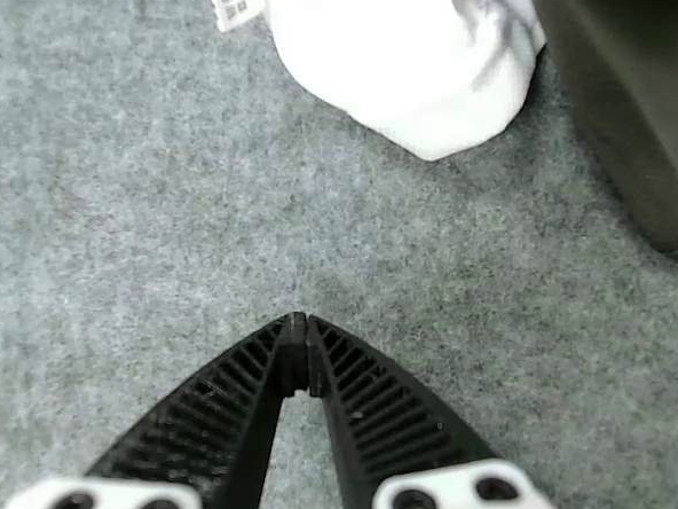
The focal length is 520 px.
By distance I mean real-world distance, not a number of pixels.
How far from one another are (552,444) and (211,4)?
0.145 meters

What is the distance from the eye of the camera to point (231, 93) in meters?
0.141

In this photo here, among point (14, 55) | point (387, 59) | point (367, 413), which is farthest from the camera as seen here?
point (14, 55)

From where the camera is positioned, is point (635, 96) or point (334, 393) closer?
point (334, 393)

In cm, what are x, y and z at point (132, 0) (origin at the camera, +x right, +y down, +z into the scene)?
(-5.9, -7.2, 14.6)

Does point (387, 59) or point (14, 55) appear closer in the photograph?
point (387, 59)

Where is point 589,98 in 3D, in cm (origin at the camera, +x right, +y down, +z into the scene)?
(6.0, -3.8, 12.7)

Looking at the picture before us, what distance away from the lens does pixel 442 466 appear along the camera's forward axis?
0.083m

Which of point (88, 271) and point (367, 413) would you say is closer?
point (367, 413)

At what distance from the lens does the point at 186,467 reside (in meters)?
0.083

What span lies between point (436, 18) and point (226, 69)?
0.192 feet

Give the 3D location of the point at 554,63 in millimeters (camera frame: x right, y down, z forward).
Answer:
(55, -48, 133)

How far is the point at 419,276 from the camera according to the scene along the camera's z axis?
0.134 metres

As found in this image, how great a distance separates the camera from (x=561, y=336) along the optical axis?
0.130 m

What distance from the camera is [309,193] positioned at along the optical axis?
0.138 m

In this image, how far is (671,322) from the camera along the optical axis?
12.8cm

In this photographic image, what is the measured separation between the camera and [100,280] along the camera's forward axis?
0.464ft

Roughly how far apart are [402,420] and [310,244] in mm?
58

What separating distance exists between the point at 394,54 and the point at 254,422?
8.7 cm

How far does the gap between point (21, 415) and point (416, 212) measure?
12.0 cm

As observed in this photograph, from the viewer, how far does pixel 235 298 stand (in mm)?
138

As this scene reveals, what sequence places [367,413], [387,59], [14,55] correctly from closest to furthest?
1. [367,413]
2. [387,59]
3. [14,55]

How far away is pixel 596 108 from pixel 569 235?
31 mm
